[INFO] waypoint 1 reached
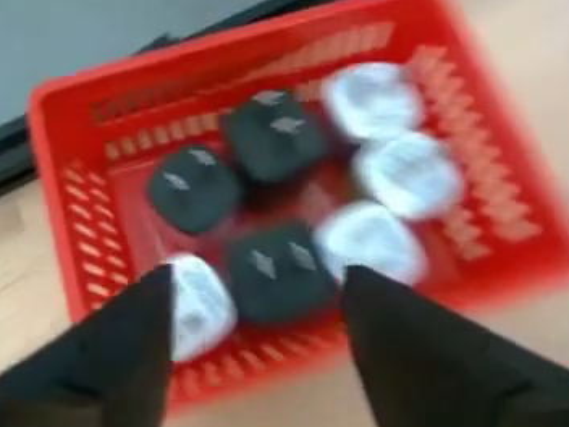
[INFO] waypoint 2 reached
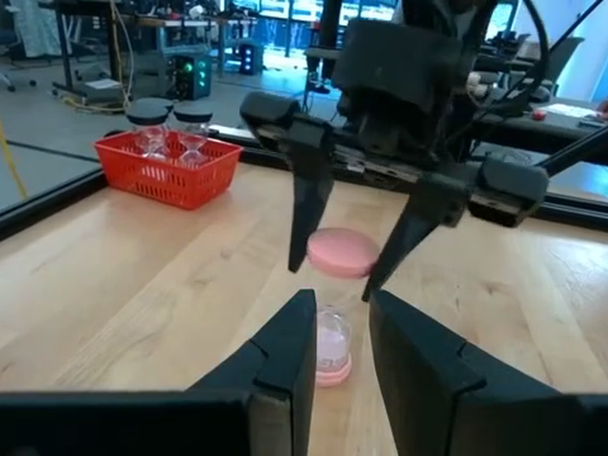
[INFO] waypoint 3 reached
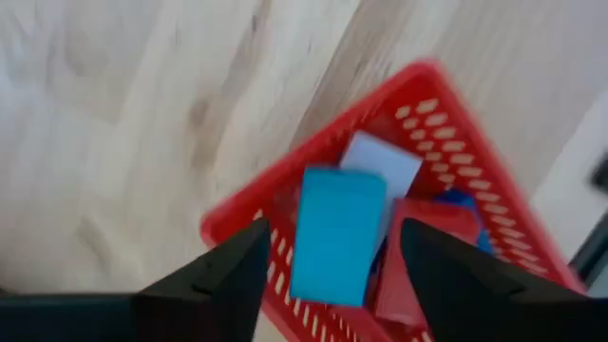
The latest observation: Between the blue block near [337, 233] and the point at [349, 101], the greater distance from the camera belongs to the point at [349, 101].
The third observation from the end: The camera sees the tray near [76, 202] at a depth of 164 mm.
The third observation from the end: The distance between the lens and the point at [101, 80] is 165 mm.
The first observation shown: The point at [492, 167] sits 186 mm from the camera.
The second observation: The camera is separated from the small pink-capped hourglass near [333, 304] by 355 mm.
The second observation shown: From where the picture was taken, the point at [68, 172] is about 2538 mm away.
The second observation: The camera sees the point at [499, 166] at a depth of 216 mm.
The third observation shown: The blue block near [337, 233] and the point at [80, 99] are 158 mm apart.
